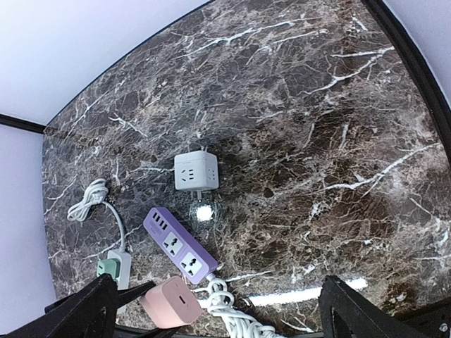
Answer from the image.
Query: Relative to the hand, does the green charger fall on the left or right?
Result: Left
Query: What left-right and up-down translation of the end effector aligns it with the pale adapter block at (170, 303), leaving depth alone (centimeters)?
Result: Left: 4.1 cm, down: 8.8 cm
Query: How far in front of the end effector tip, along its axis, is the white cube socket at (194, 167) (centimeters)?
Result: 27.4 cm
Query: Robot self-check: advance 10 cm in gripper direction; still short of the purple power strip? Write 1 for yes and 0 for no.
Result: 1
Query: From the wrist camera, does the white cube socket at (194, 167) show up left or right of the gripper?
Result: Left
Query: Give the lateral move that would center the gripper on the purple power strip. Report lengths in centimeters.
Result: Left: 5.2 cm
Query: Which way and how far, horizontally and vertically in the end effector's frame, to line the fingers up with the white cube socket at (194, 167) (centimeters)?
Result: Left: 3.9 cm, down: 7.0 cm
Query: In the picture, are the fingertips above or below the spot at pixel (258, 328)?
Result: Above
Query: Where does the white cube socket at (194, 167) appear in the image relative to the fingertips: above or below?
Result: Above
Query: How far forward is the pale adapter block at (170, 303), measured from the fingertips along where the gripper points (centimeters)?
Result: 4.9 cm
